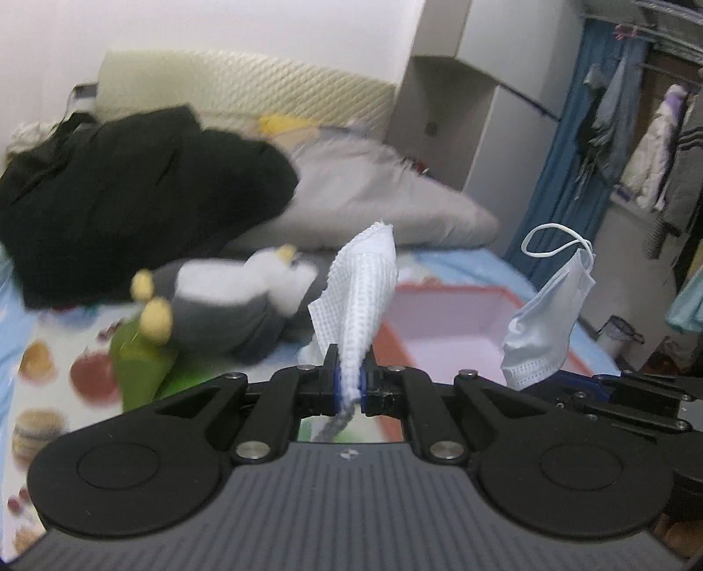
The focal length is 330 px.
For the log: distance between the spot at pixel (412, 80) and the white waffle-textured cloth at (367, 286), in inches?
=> 84.9 inches
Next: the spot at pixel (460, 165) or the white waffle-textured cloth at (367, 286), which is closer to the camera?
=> The white waffle-textured cloth at (367, 286)
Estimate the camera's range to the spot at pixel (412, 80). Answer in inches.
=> 72.9 inches
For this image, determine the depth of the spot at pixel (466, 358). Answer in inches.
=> 22.3 inches
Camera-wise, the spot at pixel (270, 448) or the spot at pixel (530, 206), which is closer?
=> The spot at pixel (270, 448)
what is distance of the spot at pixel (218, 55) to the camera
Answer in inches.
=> 54.9 inches
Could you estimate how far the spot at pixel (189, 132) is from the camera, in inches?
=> 22.5 inches
